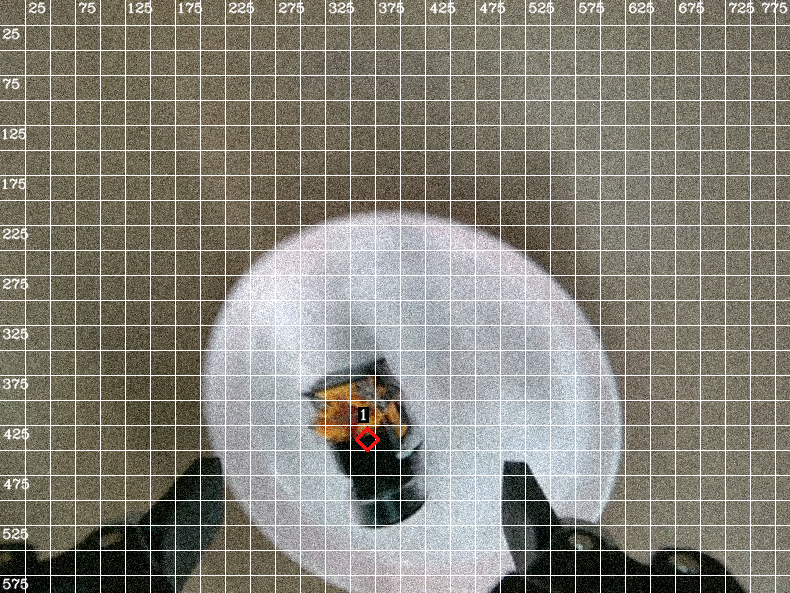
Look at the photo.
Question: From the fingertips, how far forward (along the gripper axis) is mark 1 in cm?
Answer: 3 centimeters.

